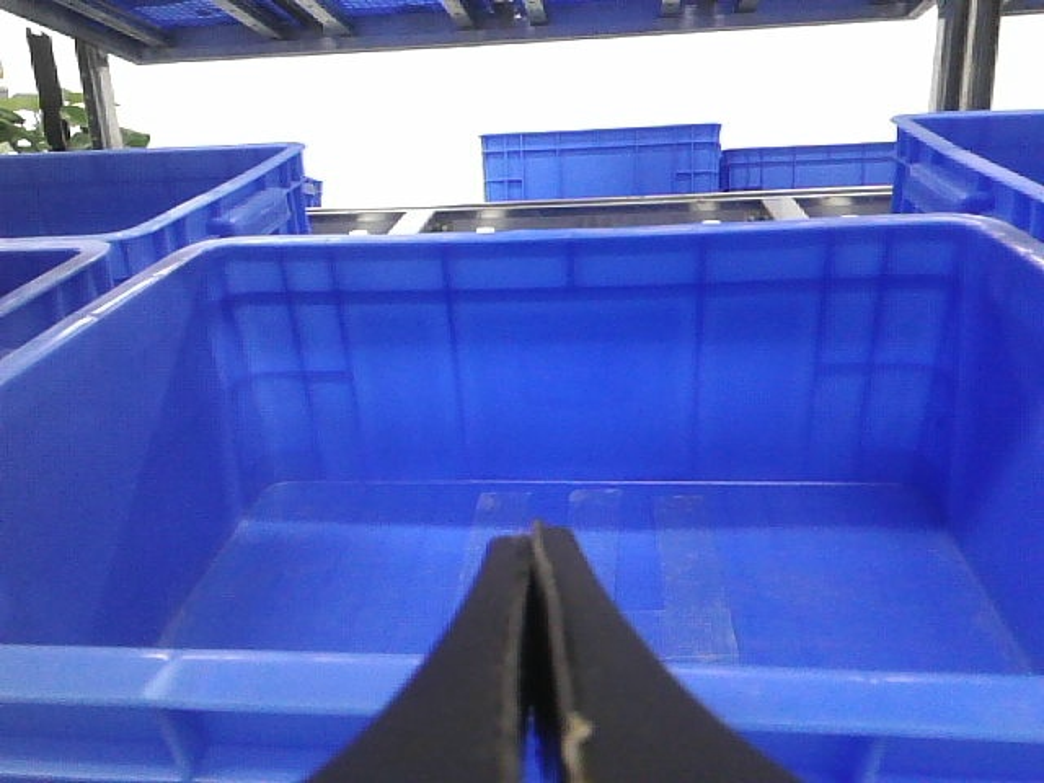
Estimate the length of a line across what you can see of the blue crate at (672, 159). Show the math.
Physical span: about 42.1 cm
Opposite edges: (485, 168), (720, 157)
Span in the image = sqrt((720 - 485)^2 + (168 - 157)^2) = 235 px
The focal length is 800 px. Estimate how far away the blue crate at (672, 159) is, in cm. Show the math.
Distance = focal length * physical span / span in the image = 800 * 42.1 / 235 = 143.3 cm
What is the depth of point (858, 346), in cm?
44.3
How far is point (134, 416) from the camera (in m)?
0.380
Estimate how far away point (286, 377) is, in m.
0.486
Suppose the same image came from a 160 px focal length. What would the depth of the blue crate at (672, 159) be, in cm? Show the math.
Distance = focal length * physical span / span in the image = 160 * 42.1 / 235 = 28.7 cm
